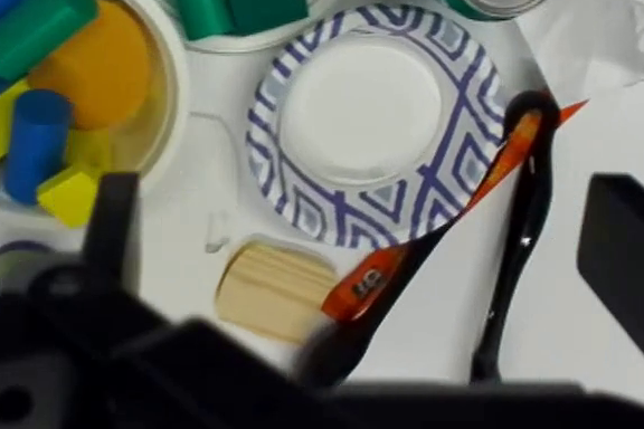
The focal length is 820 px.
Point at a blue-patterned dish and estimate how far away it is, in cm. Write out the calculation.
Location: (379, 104)
Edges: (272, 64), (478, 185)
Span in the image = sqrt((478 - 272)^2 + (185 - 64)^2) = 239 px
True span: about 14.4 cm
Distance from the camera = focal length * true span / span in the image = 820 * 14.4 / 239 = 49.4 cm
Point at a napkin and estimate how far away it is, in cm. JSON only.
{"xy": [617, 26], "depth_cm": 46.7}
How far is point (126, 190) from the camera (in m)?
0.148
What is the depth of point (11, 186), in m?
0.449
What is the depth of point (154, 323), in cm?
10.9
